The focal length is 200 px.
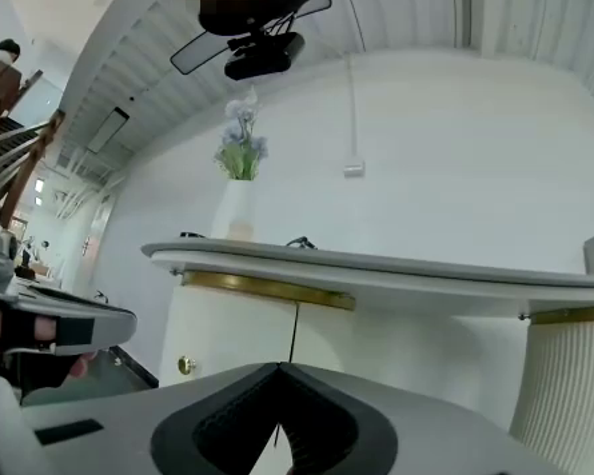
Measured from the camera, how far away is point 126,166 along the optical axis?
2508 mm

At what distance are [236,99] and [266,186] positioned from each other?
4.100 feet

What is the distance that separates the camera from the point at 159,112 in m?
1.918

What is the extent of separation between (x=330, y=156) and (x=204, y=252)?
0.904 m

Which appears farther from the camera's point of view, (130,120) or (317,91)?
(130,120)

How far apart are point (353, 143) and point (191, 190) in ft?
3.642

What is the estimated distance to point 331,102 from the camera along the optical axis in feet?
3.772

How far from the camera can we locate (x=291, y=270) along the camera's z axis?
0.215 m

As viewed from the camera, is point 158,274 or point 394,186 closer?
point 394,186

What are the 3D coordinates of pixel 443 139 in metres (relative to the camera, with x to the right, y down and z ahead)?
(0.671, -0.463, 0.793)

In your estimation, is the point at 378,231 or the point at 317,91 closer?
the point at 378,231

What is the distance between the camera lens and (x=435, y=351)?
49.7 centimetres

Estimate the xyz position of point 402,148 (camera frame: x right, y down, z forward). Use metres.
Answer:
(0.479, -0.412, 0.853)

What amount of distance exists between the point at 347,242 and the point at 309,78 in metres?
1.372

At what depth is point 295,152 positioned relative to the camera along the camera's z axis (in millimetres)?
1079

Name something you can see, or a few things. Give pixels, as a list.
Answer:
- small gold knob (186,363)

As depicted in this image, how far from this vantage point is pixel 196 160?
4.875 ft

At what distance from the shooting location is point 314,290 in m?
0.278
